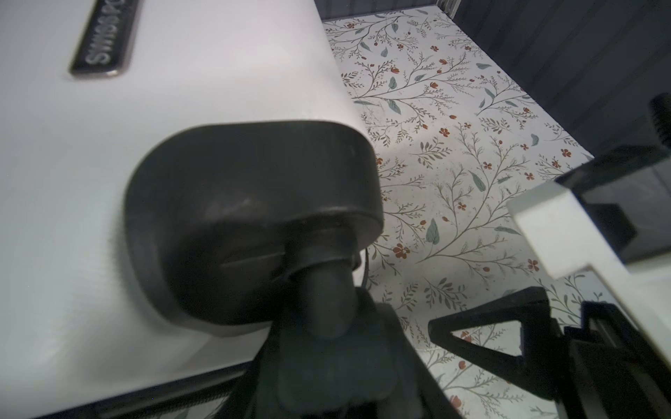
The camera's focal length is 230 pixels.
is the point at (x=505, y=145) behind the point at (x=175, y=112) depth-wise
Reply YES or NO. YES.
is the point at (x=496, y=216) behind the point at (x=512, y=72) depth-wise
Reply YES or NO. NO.
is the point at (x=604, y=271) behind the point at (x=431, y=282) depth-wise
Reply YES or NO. NO.
